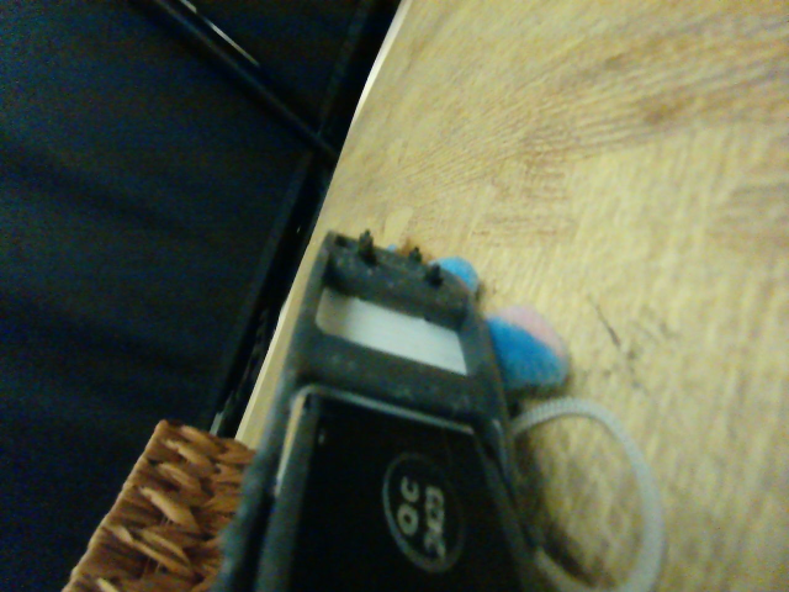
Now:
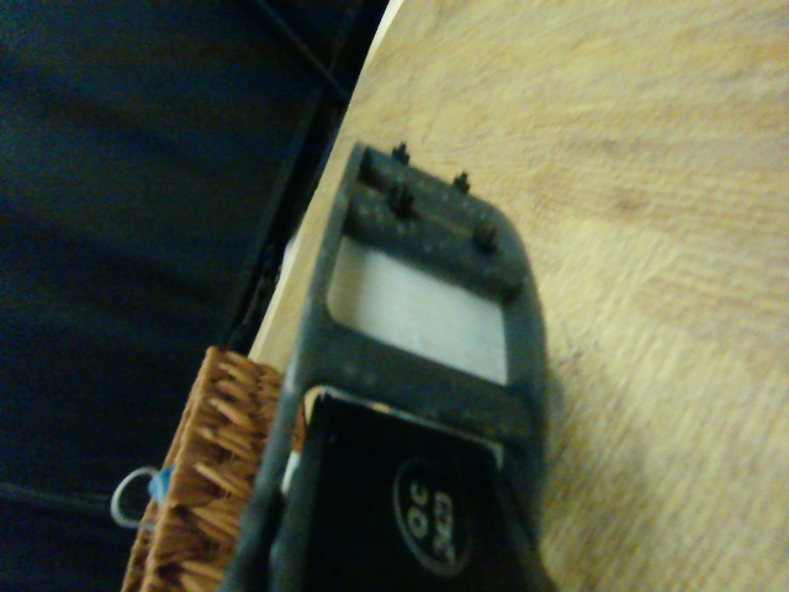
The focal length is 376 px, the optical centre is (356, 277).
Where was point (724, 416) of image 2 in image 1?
out of view
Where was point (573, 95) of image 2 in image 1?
[556, 39]
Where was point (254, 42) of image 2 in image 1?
[243, 113]
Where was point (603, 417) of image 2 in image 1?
[708, 459]
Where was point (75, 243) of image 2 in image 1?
[53, 320]
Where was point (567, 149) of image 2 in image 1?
[559, 93]
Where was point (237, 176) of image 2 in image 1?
[227, 241]
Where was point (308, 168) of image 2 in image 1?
[301, 228]
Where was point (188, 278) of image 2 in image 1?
[172, 352]
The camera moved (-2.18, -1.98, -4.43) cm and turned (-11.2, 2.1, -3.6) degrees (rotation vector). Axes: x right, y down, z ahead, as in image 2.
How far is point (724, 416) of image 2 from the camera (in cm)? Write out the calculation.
Match in image 1: out of view, so can't triangulate
Estimated depth ~ 7.5 cm
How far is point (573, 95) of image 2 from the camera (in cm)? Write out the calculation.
Match in image 1: (556, 39)
Lens distortion: small
Without the rotation = (556, 39) rotated by (11.2, -2.1, 3.6) degrees = (587, -58)
Shift in y = -58 - 95 = -153 px
Pixels from centre = -58 - 277 = -335 px
Depth = (focal length * move down - pixels from centre * move ahead) / shift = (376 * (-1.98) - (-335) * (-4.43)) / (-153) = (-744.48 - 1484.05) / (-153) = -2228.53 / (-153) = 14.6 cm
